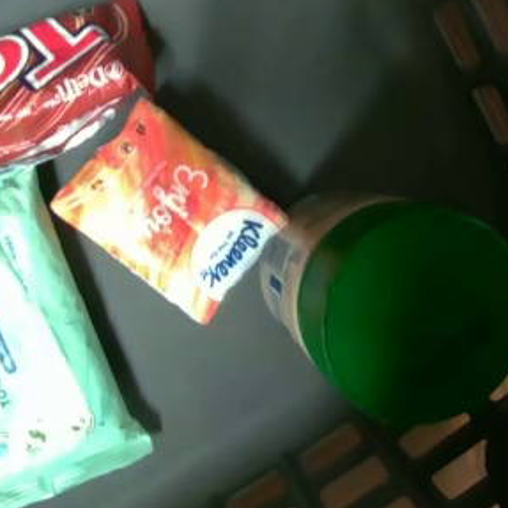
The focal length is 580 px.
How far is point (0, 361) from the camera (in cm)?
21.7
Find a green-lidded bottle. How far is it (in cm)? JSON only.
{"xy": [393, 277], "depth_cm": 16.5}
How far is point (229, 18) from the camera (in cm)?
22.6
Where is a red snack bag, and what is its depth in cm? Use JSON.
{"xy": [4, 105], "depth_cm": 19.9}
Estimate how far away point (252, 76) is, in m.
0.230
